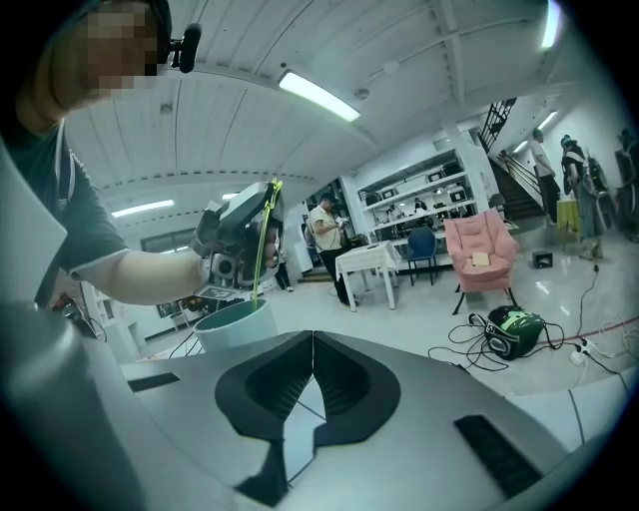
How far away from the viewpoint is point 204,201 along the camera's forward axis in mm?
3253

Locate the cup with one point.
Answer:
[235,324]

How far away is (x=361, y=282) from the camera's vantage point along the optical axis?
300.0 centimetres

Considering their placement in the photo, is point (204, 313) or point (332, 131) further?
point (204, 313)

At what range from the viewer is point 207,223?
18.7 cm

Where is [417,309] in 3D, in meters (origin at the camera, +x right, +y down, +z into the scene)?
(1.119, 0.570, 1.445)

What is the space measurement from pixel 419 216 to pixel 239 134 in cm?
311.1

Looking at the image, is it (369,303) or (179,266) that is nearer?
(179,266)

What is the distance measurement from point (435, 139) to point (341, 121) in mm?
7476

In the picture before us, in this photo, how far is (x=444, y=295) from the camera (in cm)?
145.8

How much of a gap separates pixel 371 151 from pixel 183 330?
6371 mm

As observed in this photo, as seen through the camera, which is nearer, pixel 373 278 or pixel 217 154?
pixel 217 154

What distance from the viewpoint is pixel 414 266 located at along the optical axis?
7.618 ft

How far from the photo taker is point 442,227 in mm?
2961

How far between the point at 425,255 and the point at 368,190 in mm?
1831

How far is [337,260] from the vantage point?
1.874 metres

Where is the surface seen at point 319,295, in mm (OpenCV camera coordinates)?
(54, 781, 3089)

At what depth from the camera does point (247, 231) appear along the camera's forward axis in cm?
18.8
